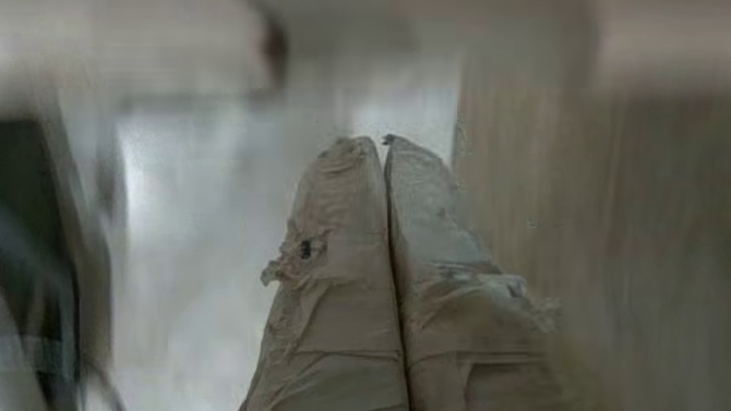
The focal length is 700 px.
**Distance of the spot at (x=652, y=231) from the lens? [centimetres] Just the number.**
44.1

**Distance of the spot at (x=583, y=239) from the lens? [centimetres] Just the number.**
52.1

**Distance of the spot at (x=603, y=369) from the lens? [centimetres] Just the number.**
51.4

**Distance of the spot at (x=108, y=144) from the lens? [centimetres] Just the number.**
71.2

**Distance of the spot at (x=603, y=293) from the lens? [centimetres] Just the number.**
50.1

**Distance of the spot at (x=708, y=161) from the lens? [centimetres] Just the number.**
38.5

